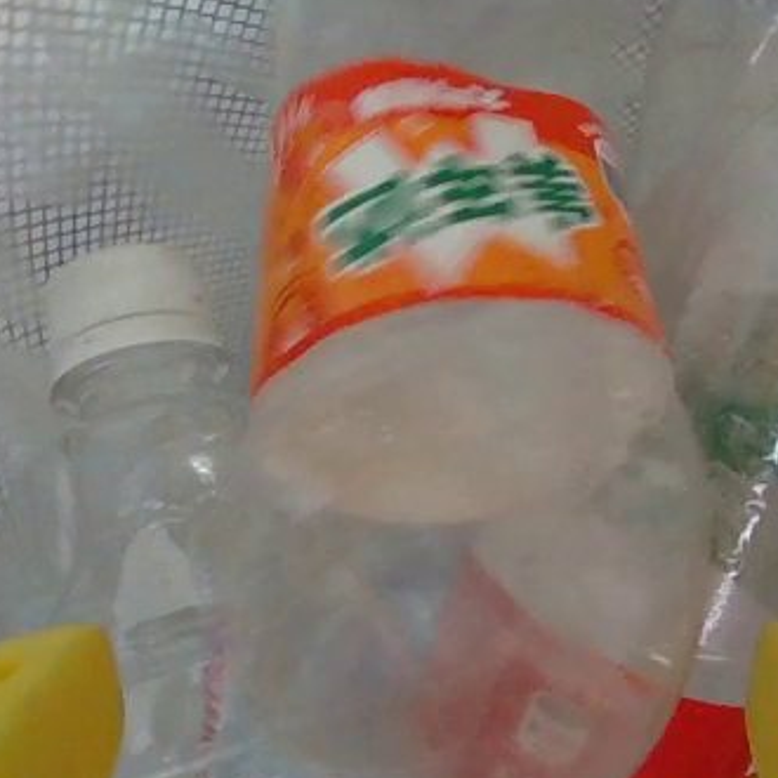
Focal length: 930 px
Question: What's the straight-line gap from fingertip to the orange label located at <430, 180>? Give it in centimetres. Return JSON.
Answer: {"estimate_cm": 5.9}

